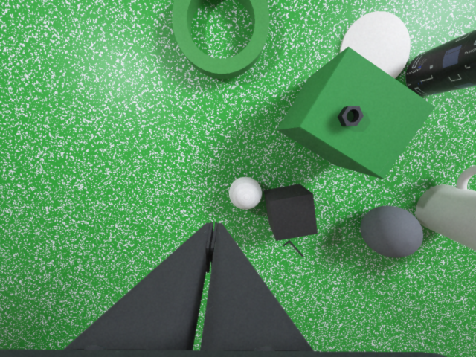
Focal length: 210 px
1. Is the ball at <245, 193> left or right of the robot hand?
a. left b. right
b. right
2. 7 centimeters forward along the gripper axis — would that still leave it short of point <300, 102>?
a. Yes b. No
a. Yes
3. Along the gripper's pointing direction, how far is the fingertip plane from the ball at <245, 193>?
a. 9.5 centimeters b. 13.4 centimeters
b. 13.4 centimeters
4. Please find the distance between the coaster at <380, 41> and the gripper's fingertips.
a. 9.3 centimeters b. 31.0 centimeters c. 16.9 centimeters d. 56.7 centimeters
b. 31.0 centimeters
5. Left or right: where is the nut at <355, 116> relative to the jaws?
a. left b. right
b. right
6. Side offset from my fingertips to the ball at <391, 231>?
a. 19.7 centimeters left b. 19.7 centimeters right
b. 19.7 centimeters right
